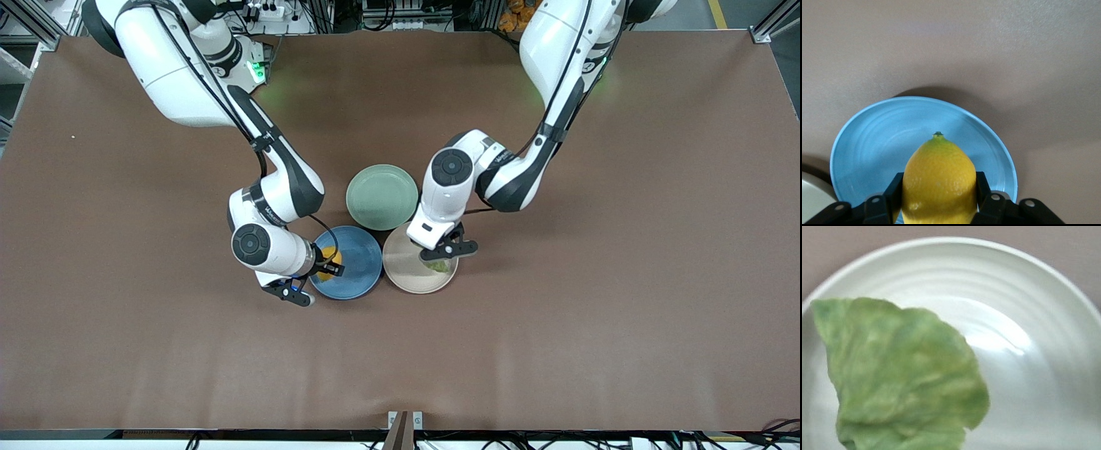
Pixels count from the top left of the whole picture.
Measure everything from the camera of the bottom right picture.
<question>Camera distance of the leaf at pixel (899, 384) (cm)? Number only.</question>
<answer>13.5</answer>
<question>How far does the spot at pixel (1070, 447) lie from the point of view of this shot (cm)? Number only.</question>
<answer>23.0</answer>
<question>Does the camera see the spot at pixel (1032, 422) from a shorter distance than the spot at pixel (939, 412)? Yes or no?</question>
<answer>No</answer>
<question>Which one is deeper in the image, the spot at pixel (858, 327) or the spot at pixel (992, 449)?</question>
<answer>spot at pixel (992, 449)</answer>
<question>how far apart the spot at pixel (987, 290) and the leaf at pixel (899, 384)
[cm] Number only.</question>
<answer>9.9</answer>
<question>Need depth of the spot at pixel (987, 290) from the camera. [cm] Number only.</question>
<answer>21.6</answer>
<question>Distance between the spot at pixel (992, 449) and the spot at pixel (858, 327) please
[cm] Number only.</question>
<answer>12.3</answer>
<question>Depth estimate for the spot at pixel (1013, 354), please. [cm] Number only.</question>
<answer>22.4</answer>
